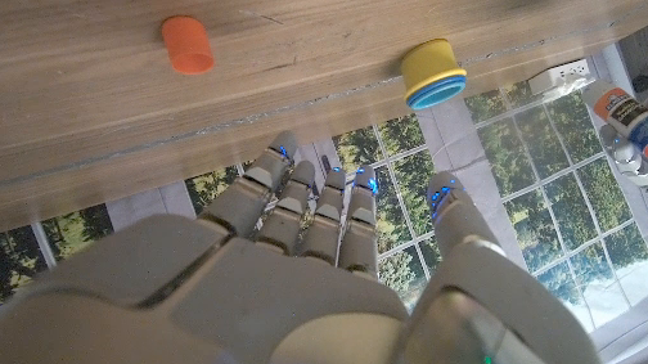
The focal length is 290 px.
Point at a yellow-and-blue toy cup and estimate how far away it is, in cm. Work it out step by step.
Pixel: (435, 73)
Edges: (420, 45), (441, 102)
Span in the image = √((441 − 420)² + (102 − 45)²) = 61 px
Real span ≈ 7.7 cm
Distance = focal length × real span ÷ span in the image = 290 × 7.7 ÷ 61 = 36.6 cm
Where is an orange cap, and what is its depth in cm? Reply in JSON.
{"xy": [185, 45], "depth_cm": 18.8}
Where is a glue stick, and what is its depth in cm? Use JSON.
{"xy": [640, 122], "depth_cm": 25.4}
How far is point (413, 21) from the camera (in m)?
0.29
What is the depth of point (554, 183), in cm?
80.2
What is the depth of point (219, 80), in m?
0.28
